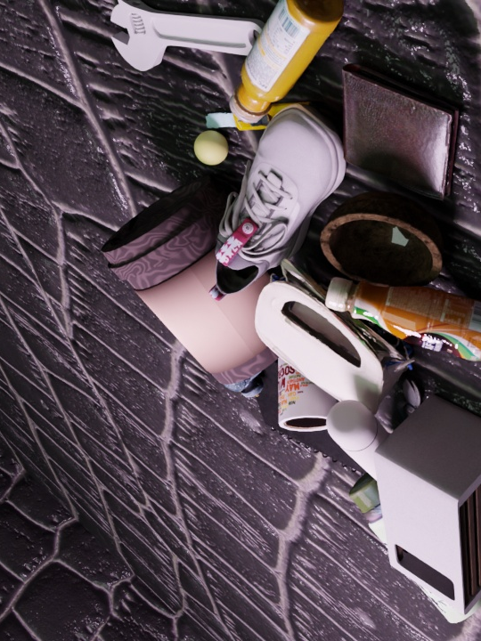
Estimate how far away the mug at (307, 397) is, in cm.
106.6
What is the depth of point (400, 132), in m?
0.734
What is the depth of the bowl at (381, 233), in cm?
80.5
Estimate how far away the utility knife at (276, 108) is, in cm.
89.4
